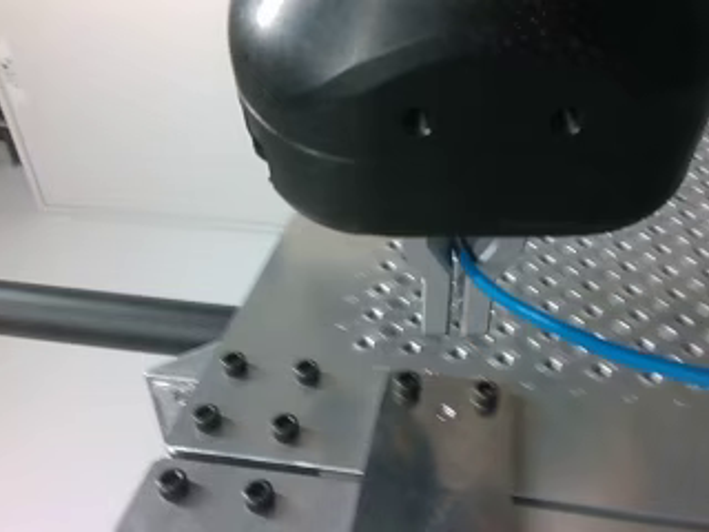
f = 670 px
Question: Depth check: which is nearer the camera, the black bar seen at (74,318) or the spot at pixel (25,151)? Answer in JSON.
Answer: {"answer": "black bar seen at (74,318)"}

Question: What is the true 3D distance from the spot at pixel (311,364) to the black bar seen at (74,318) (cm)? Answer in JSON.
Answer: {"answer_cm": 15.7}

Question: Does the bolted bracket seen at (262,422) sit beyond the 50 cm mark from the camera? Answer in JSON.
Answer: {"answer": false}

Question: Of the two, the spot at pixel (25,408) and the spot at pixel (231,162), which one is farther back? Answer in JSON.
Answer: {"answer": "spot at pixel (231,162)"}

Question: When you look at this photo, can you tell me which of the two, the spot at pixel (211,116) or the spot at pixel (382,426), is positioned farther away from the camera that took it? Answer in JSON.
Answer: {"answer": "spot at pixel (211,116)"}

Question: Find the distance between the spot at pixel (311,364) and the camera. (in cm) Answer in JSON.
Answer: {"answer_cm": 27.5}

